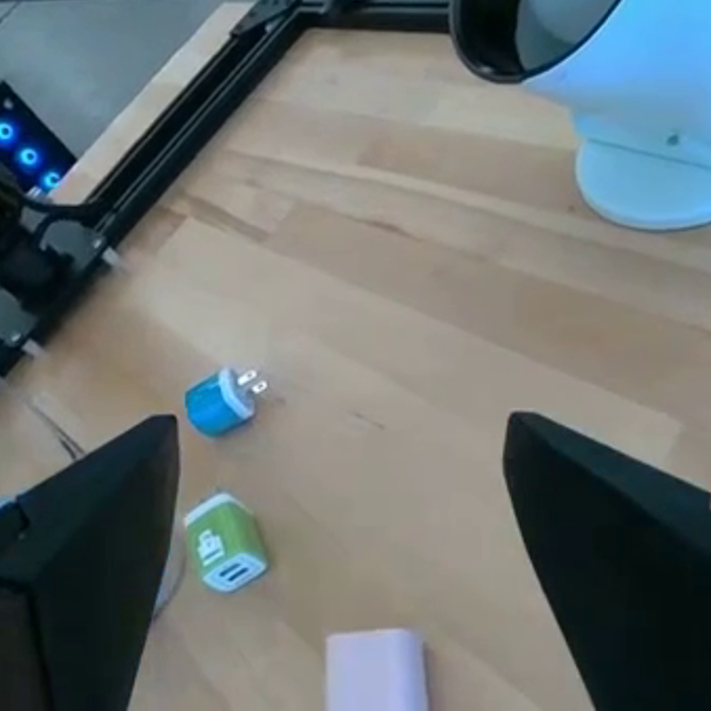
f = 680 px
**Robot, how far are your fingertips from the pink block in centimeters? Leave out the unit.**
22.6

